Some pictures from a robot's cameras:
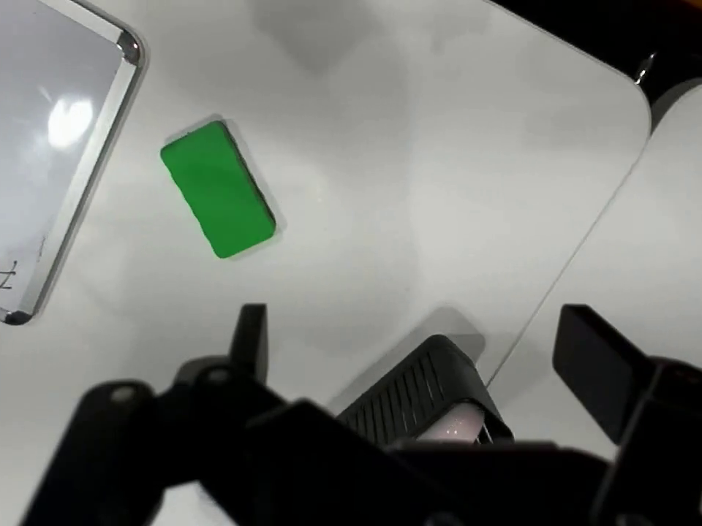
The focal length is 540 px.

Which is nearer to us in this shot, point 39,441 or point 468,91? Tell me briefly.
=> Point 468,91, it seems.
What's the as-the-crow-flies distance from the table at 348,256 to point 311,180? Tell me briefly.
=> roughly 3.0 inches
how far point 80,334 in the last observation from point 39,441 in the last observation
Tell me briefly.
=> Best guess: 5.3 inches.
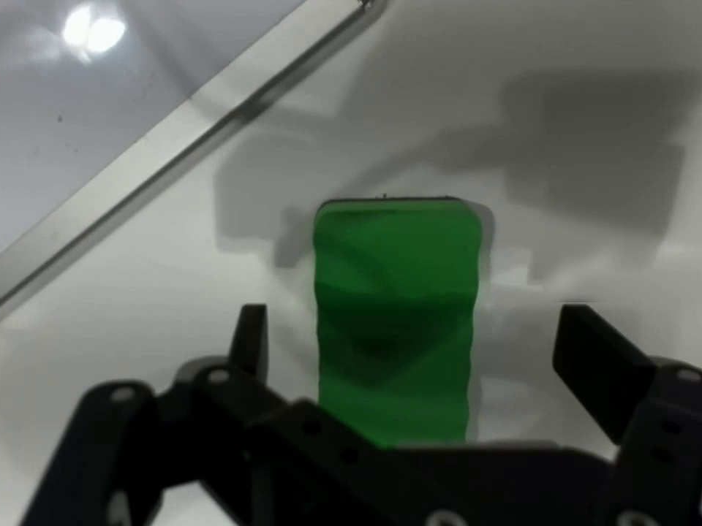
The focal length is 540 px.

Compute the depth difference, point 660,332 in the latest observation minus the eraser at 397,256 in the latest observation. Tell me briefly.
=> Roughly 1.3 inches farther from the camera.
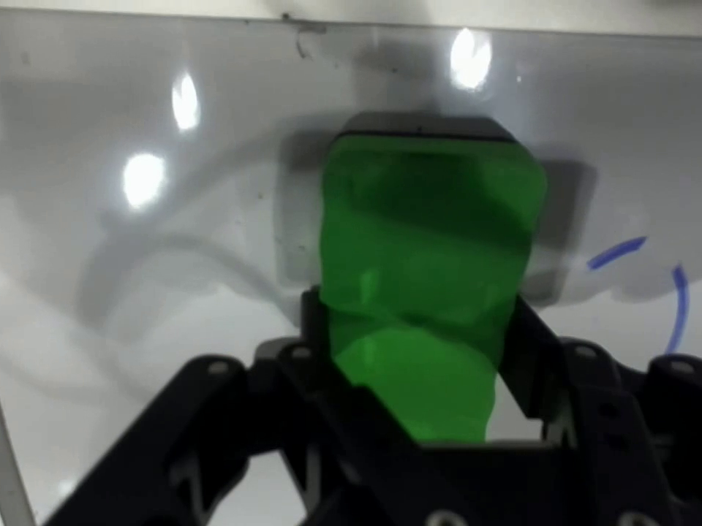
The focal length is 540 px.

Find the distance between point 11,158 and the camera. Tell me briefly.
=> Maybe 5.6 inches.
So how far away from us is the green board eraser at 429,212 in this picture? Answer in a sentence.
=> The green board eraser at 429,212 sits about 5.4 inches away.
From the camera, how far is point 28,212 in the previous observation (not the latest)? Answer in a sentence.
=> Its depth is about 7.3 inches.
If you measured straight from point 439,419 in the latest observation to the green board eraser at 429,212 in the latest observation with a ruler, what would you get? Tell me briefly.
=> Roughly 2.5 inches in a straight line.
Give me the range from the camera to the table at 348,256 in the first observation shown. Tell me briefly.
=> About 18.8 inches.
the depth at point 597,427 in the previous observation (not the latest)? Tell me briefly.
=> About 8.8 inches.
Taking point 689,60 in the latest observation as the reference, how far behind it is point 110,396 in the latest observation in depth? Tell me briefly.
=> Close to 1.6 inches.
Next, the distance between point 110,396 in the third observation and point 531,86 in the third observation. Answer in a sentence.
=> I get 6.5 inches.
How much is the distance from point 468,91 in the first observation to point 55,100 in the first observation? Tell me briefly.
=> Straight line: 12.9 inches.
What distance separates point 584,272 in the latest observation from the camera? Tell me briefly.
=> Around 6.7 inches.
